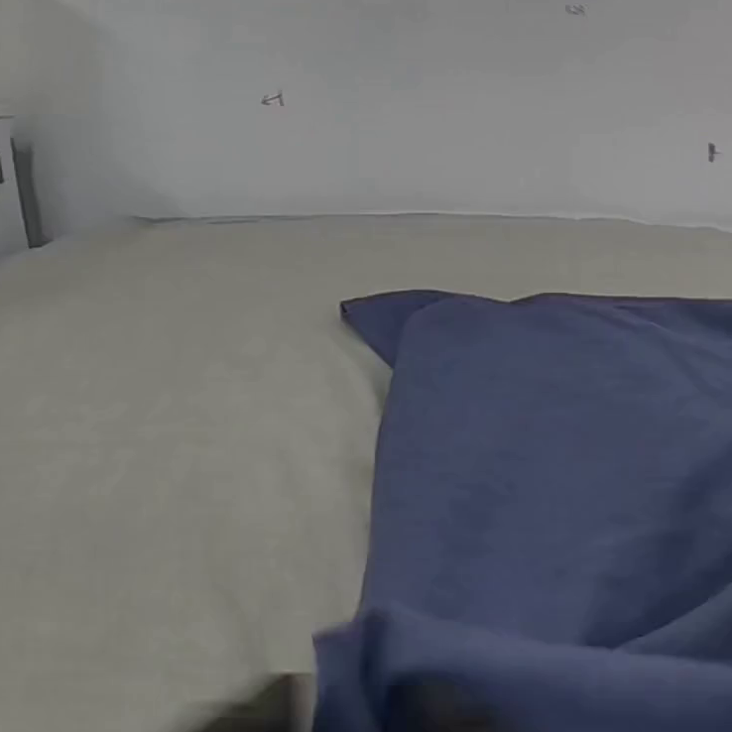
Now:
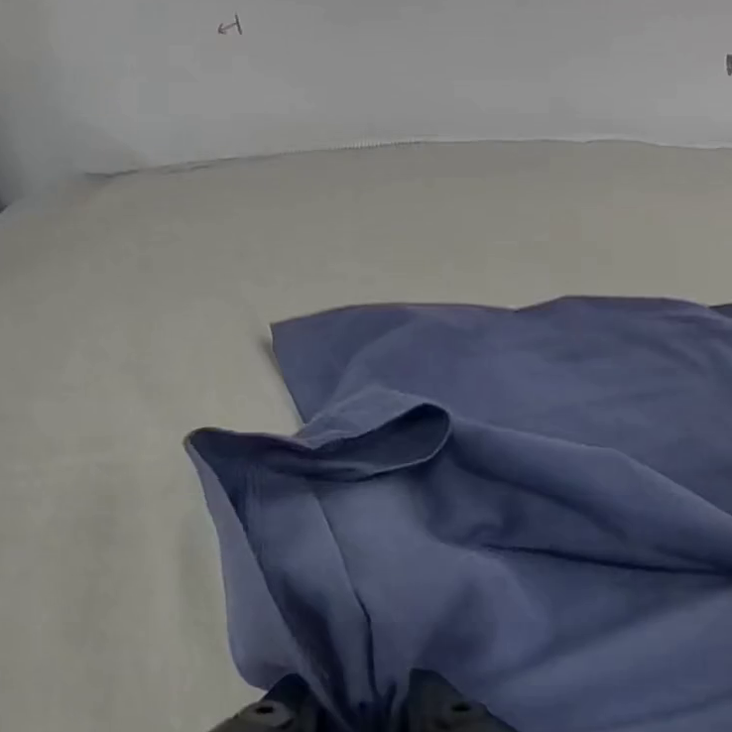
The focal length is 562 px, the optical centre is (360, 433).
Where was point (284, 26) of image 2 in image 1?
[320, 102]
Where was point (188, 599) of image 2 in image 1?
[280, 474]
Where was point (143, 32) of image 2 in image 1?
[194, 94]
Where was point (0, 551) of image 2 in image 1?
[113, 452]
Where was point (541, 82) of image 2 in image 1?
[542, 165]
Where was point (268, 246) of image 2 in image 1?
[313, 278]
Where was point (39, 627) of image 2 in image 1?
[154, 493]
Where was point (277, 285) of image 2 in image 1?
[325, 302]
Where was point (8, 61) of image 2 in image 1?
[67, 106]
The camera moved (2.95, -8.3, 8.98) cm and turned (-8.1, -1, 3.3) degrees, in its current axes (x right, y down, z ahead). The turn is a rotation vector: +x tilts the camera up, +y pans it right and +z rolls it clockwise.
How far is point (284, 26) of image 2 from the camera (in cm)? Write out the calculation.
Same point in image 1: (320, 102)
Lens distortion: too large to triangulate
Estimated depth ≈ 87.1 cm
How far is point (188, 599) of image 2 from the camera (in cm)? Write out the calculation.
Same point in image 1: (280, 474)
Lens distortion: too large to triangulate
Estimated depth ≈ 20.8 cm
